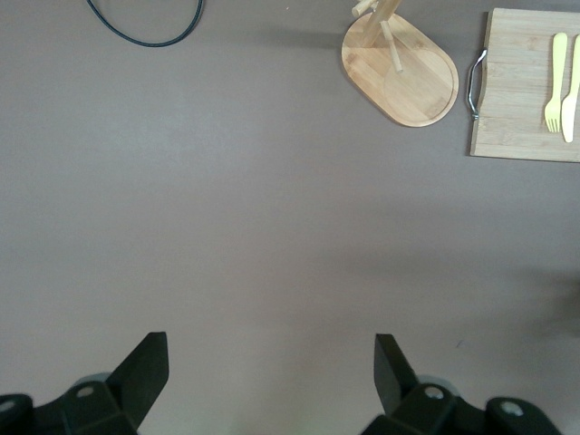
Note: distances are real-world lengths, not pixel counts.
the spot at (399, 214) to the spot at (565, 130) straight line: 314 mm.
the spot at (457, 206) → the spot at (467, 341) length: 266 mm.
measured distance the spot at (26, 360) to the spot at (361, 137): 765 mm.
the spot at (399, 214) depth estimate: 639 mm.
measured depth of the spot at (26, 360): 678 mm.
the spot at (467, 341) z distance from camera: 676 mm.
camera depth of the spot at (457, 206): 637 mm.
